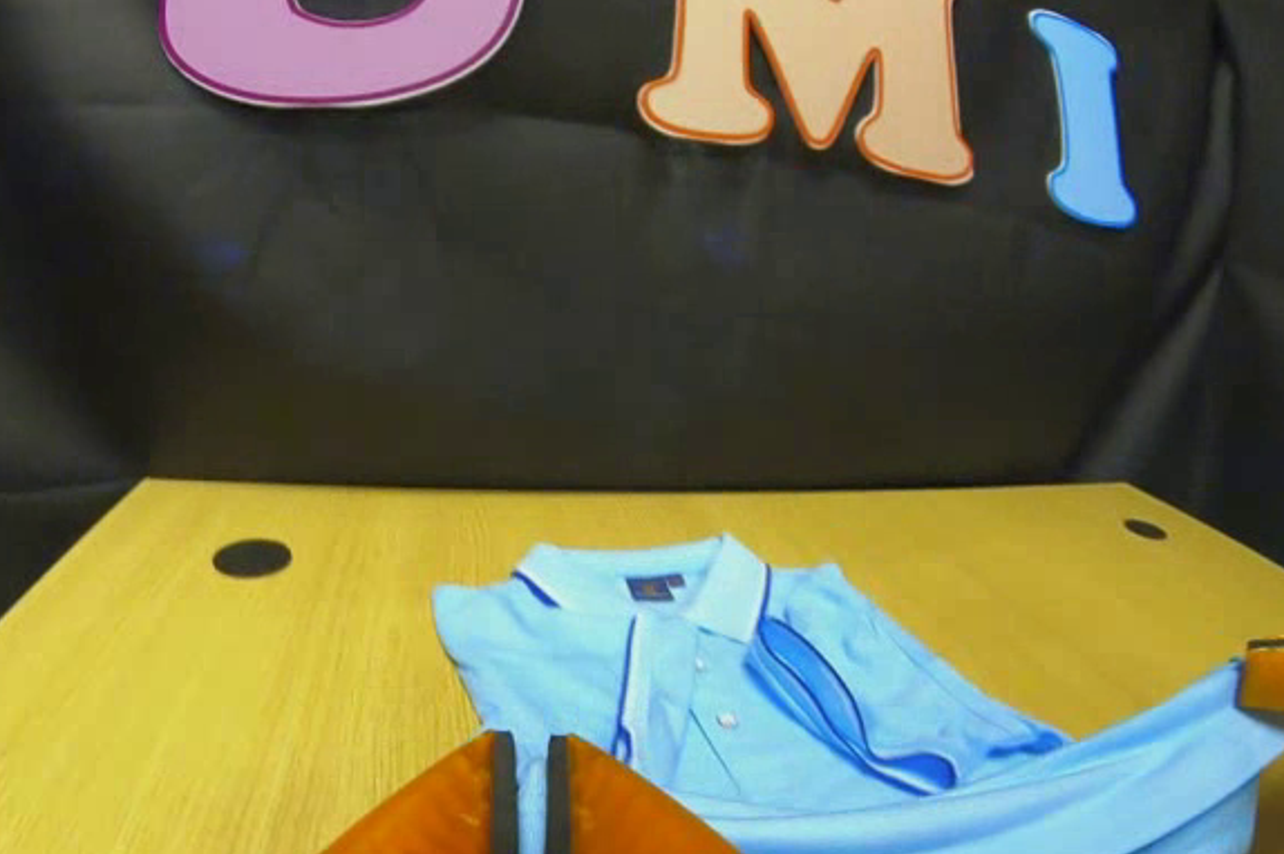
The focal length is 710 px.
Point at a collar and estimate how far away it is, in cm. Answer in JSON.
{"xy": [569, 575], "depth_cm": 45.5}
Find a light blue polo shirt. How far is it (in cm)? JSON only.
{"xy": [687, 653], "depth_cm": 36.6}
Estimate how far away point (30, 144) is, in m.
0.41
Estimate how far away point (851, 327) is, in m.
0.56
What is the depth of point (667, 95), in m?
0.47
